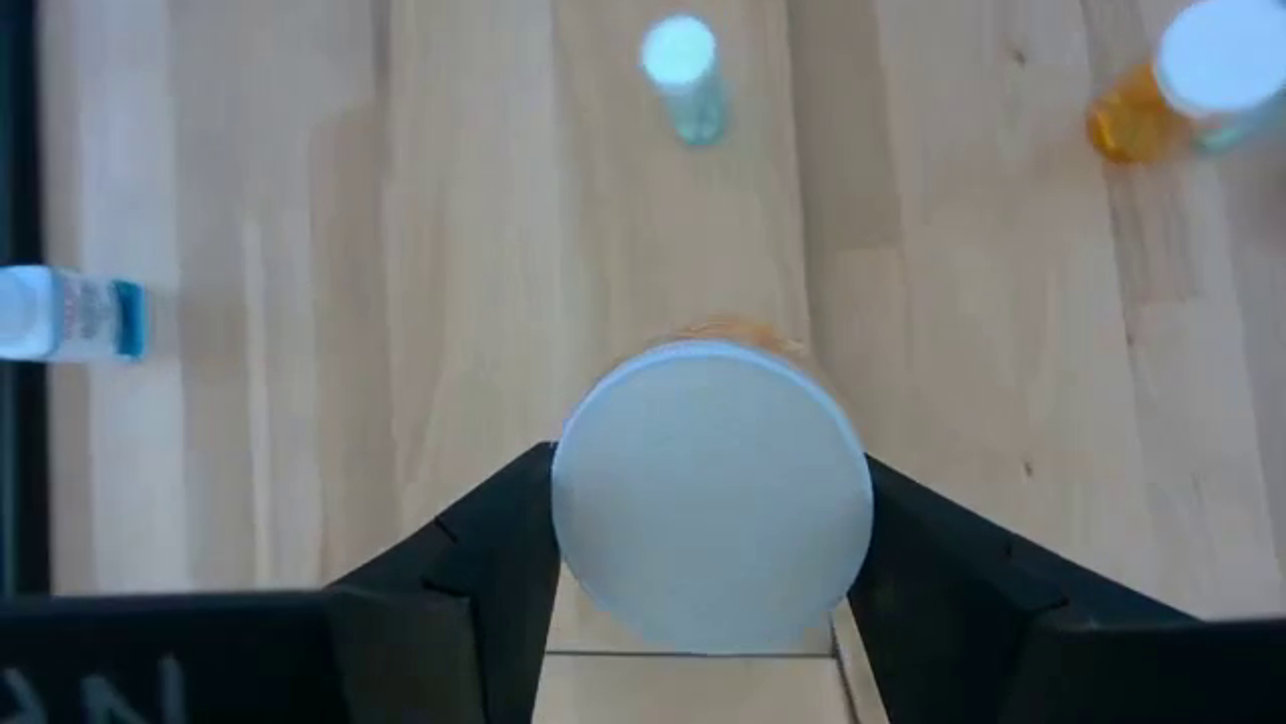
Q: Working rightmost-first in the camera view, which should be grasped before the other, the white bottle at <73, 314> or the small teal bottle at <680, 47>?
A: The small teal bottle.
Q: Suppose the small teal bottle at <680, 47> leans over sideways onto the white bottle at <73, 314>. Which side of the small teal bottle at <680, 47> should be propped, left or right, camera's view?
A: Left.
